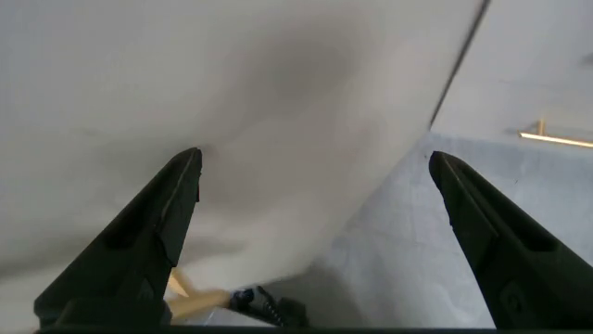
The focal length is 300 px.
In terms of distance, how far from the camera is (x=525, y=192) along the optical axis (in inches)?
26.23

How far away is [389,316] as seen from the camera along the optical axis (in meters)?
0.664

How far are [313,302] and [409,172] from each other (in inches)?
15.14

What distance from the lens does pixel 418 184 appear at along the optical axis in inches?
28.16

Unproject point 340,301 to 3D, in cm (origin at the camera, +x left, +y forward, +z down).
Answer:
(-10.5, 69.7, 31.2)

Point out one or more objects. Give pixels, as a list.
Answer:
- handle [200,300]

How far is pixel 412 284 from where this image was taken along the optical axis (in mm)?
669

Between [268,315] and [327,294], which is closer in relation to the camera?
[268,315]

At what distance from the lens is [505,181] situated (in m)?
0.681

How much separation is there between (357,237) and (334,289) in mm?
132

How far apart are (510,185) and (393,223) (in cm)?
27.2

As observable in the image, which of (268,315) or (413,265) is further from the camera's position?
(413,265)

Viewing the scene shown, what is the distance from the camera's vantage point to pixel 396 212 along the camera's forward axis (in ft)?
2.334

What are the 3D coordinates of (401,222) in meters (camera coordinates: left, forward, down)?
(-0.248, 0.704, 0.131)

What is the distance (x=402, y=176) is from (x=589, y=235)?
15.20 inches

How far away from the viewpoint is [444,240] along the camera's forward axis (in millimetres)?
674

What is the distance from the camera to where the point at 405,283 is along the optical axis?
0.673 meters

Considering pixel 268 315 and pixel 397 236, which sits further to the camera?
pixel 397 236
